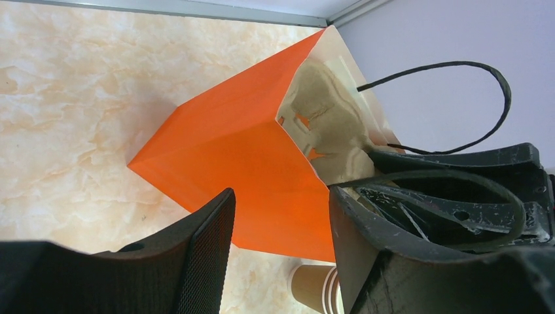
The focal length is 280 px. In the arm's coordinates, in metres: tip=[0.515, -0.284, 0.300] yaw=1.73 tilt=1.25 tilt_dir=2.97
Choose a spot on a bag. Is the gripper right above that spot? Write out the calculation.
Bag: pixel (274, 127)
Going straight down, the gripper lands at: (124, 212)
Offset right in the picture ≈ 0.007 m
Offset up in the picture ≈ 0.042 m
Picture right, in the arm's axes = (cos(yaw), sin(yaw)) = (cos(1.73), sin(1.73)) = (-0.159, 0.987)
Picture up, in the arm's axes = (-sin(yaw), cos(yaw)) = (-0.987, -0.159)
Move = offset right × picture right + offset up × picture up = 0.007 × (-0.159, 0.987) + 0.042 × (-0.987, -0.159) = (-0.043, 0.000) m
Target = tip + move = (0.515, -0.284) + (-0.043, 0.000) = (0.472, -0.284) m
Distance to move = √((-0.043)² + 0.000²) = 0.043 m
Lined up (within 0.02 m)? 0.043 ≥ 0.02, so no
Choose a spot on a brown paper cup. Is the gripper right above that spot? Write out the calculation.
Brown paper cup: pixel (313, 278)
Going straight down, the gripper lands at: (124, 212)
Offset right in the picture ≈ 0.291 m
Offset up in the picture ≈ -0.100 m
Picture right, in the arm's axes = (cos(yaw), sin(yaw)) = (cos(1.73), sin(1.73)) = (-0.159, 0.987)
Picture up, in the arm's axes = (-sin(yaw), cos(yaw)) = (-0.987, -0.159)
Move = offset right × picture right + offset up × picture up = 0.291 × (-0.159, 0.987) + (-0.100) × (-0.987, -0.159) = (0.052, 0.303) m
Target = tip + move = (0.515, -0.284) + (0.052, 0.303) = (0.567, 0.019) m
Distance to move = √(0.052² + 0.303²) = 0.307 m
Lined up (within 0.02 m)? 0.307 ≥ 0.02, so no
